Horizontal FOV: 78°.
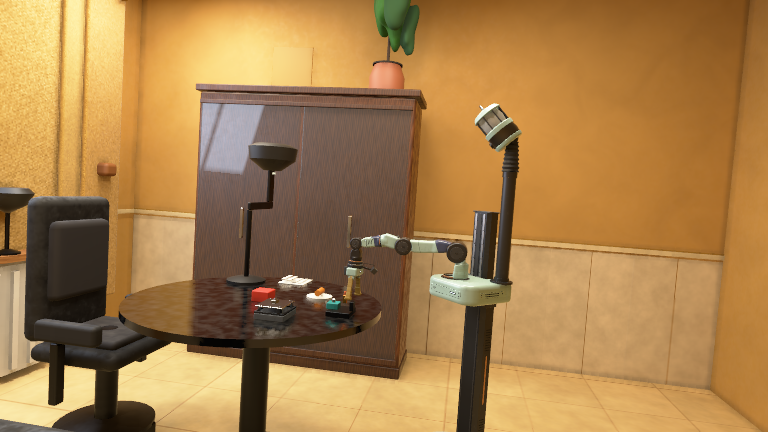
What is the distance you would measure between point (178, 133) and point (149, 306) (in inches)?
103.73

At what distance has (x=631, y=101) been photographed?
3.499m

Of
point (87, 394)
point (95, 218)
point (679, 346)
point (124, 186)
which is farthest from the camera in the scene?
point (124, 186)

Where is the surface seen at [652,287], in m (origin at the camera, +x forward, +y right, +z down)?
(3.523, 2.004, 0.534)

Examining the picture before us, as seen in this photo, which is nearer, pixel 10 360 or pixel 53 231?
pixel 53 231

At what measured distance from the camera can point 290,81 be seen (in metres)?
3.935

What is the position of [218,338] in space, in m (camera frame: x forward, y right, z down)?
(1.569, -0.550, 0.407)

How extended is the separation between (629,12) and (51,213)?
3868 mm

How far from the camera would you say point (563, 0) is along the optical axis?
3.553m

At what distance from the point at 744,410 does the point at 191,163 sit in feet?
14.758

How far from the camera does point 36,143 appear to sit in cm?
306.6

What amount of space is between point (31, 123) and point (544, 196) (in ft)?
11.715

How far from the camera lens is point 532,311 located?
144.87 inches

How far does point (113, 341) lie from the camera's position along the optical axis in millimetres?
2097

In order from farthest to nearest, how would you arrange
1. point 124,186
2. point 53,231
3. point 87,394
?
point 124,186
point 87,394
point 53,231

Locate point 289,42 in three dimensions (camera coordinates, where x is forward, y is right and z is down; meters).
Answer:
(3.933, -0.787, -1.445)

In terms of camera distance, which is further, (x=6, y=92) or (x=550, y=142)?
(x=550, y=142)

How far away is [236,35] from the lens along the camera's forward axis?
13.159 ft

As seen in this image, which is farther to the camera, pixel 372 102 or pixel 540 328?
pixel 540 328

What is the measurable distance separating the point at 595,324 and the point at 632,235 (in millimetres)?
728

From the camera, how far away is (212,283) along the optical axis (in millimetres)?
2398

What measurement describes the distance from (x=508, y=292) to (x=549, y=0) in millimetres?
2676

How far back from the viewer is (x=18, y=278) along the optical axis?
112.35 inches
